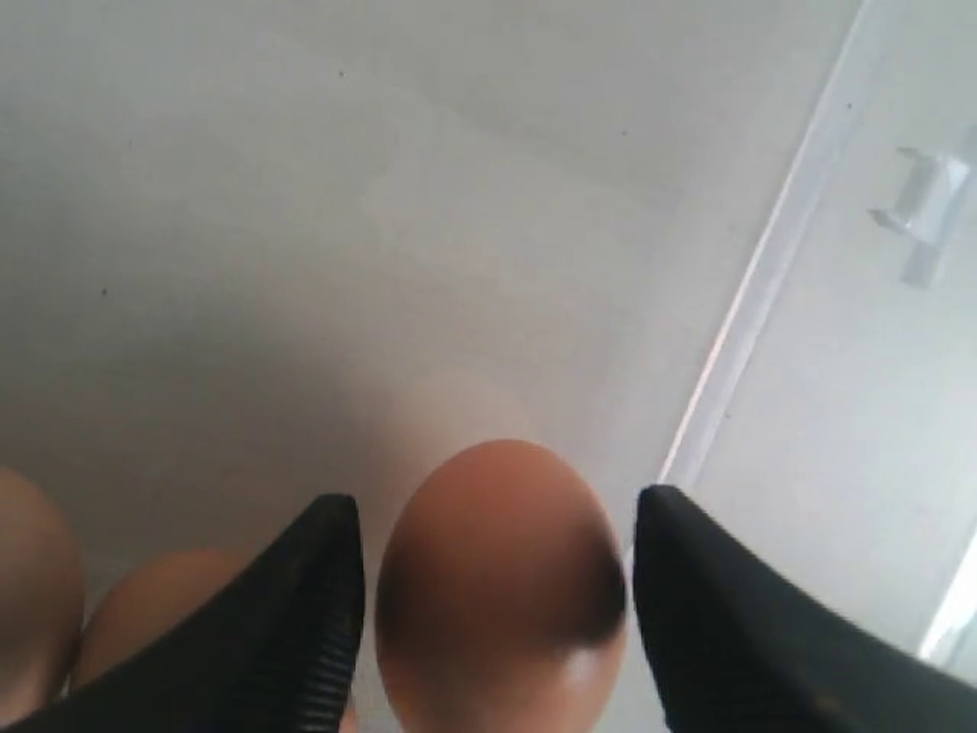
The gap between the jaw tips and the brown egg at (499, 594) is about 13 mm.
